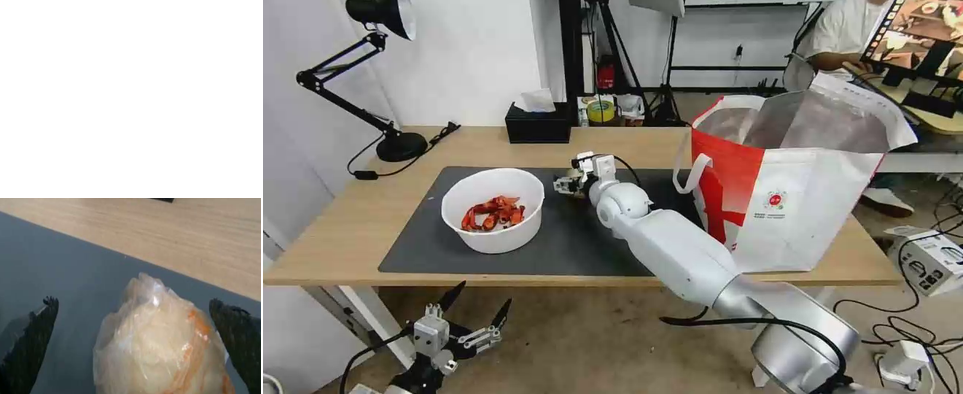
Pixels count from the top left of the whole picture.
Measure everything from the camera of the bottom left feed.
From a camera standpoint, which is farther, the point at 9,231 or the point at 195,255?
the point at 9,231

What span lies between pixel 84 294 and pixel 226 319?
141mm

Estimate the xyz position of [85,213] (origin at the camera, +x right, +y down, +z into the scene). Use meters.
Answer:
(-0.074, -0.102, 0.304)

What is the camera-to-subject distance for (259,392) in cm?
8.6

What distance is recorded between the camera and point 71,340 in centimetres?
16.9

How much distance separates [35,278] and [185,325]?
188 mm

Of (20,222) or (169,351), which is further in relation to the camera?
(20,222)

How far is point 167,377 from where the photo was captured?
9.1cm

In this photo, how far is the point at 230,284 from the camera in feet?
0.683

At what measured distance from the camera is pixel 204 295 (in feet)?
0.647

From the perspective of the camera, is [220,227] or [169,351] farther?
[220,227]

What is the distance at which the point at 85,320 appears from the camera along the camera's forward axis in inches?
7.16

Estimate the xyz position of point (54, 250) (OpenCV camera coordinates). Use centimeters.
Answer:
(-10.4, -4.7, 24.7)

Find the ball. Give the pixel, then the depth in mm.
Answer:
(163, 361), 92 mm

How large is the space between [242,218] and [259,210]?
0.037m

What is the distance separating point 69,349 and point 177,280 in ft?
0.419

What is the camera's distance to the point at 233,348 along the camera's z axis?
103mm

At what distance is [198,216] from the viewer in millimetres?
294
